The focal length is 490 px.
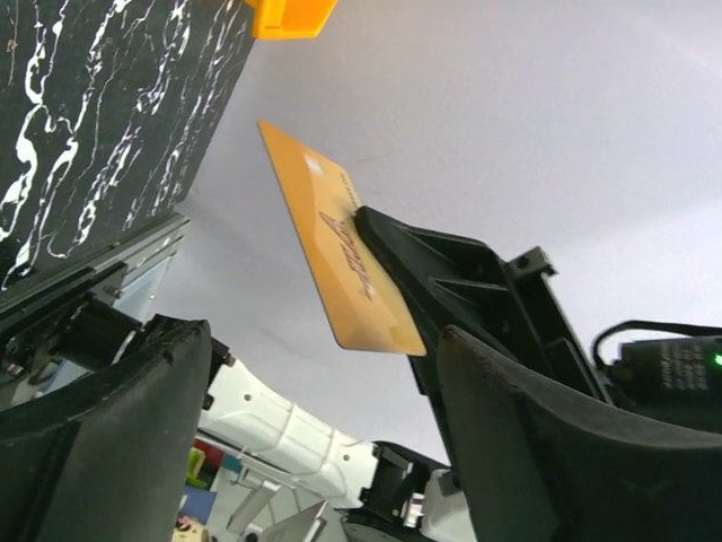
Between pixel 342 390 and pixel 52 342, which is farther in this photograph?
pixel 342 390

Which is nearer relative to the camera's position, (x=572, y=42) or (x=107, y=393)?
(x=107, y=393)

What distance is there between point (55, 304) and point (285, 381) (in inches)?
16.98

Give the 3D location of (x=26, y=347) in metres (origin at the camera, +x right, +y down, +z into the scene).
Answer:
(-0.272, 0.062, 0.376)

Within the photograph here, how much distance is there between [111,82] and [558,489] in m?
0.350

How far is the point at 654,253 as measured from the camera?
2.273ft

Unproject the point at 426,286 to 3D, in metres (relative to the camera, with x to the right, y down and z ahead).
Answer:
(0.024, 0.006, 0.184)

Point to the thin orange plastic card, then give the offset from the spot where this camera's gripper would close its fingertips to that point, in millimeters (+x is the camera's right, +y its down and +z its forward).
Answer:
[339, 243], offset (4, -29, 25)

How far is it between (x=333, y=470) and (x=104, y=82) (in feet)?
1.272

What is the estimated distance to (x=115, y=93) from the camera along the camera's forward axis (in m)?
0.329

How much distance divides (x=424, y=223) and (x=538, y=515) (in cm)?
62.0

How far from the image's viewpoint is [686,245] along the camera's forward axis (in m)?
0.687

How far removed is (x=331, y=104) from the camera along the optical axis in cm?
64.0

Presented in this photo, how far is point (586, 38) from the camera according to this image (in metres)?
0.618

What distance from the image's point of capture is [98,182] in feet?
1.216

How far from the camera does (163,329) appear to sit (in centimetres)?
44.0

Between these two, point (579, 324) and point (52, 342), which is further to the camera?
point (579, 324)

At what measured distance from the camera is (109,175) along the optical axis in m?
0.386
